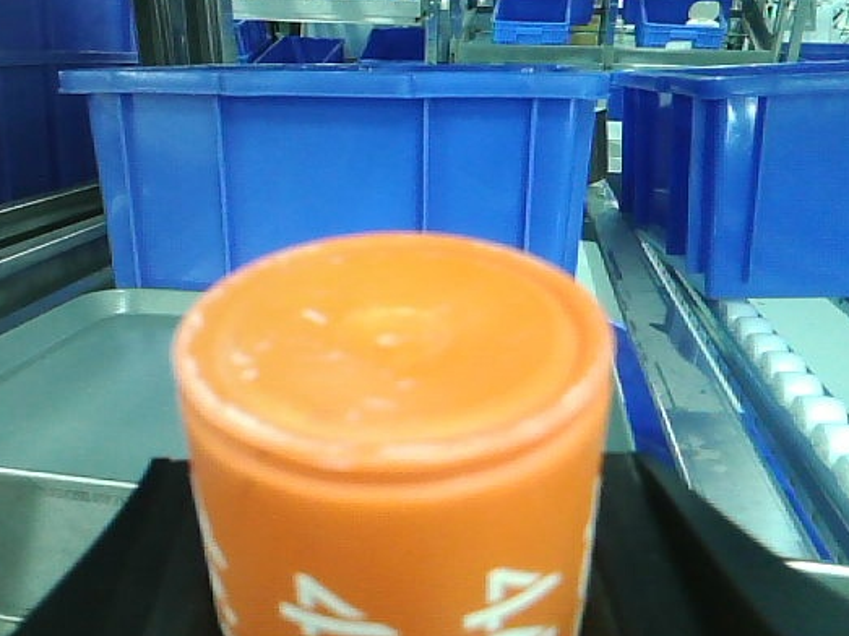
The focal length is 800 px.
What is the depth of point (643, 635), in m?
0.081
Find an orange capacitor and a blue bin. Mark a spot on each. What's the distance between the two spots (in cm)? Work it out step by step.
Orange capacitor: pixel (393, 464), depth ≈ 6.8 cm
Blue bin: pixel (343, 171), depth ≈ 53.7 cm
Difference in the image plane ≈ 10.0 cm
Depth difference = 53.7 − 6.8 = 46.9 cm
Distance = √(difference in the image plane² + depth difference²) = √(10.0² + 46.9²) = 48.0 cm
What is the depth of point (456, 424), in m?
0.071
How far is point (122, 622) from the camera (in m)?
0.085
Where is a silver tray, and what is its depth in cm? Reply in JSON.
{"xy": [34, 398], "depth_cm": 44.5}
